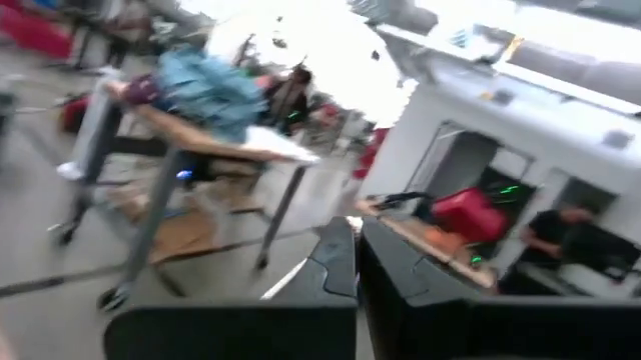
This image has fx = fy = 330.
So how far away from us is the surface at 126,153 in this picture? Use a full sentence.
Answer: Seen from the camera, the surface at 126,153 lies at a depth of 1975 mm.
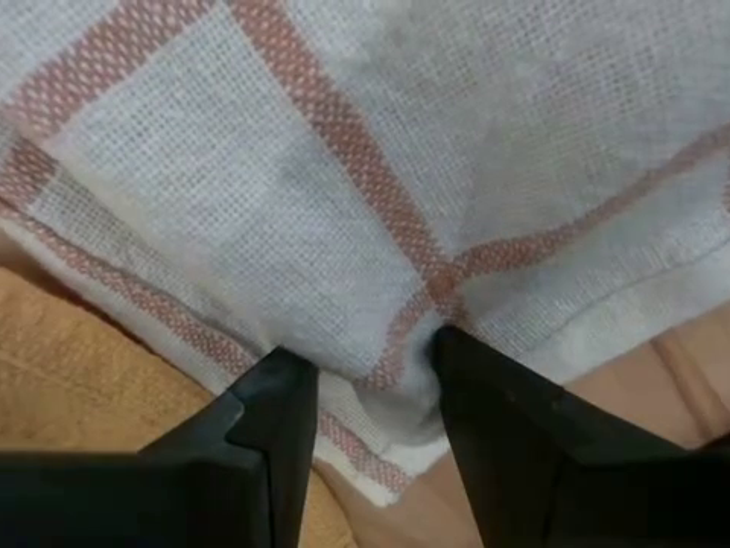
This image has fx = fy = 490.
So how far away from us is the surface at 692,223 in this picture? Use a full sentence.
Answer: Seen from the camera, the surface at 692,223 lies at a depth of 109 mm.
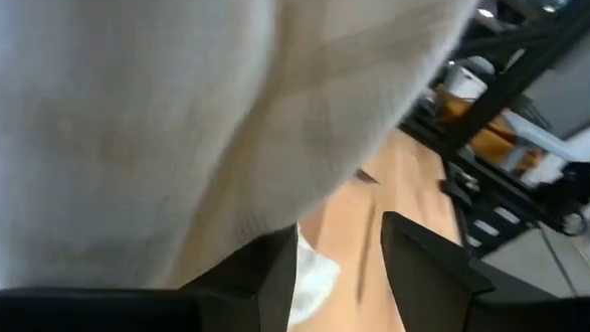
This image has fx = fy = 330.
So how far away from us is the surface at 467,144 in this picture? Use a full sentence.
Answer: Seen from the camera, the surface at 467,144 lies at a depth of 541 mm.
